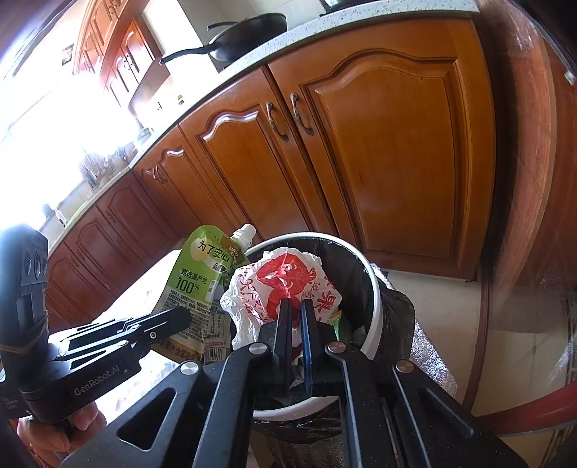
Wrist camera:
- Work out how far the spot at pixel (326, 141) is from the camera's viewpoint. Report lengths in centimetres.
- around 45.9 centimetres
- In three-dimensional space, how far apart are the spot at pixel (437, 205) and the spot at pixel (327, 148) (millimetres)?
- around 287 millimetres
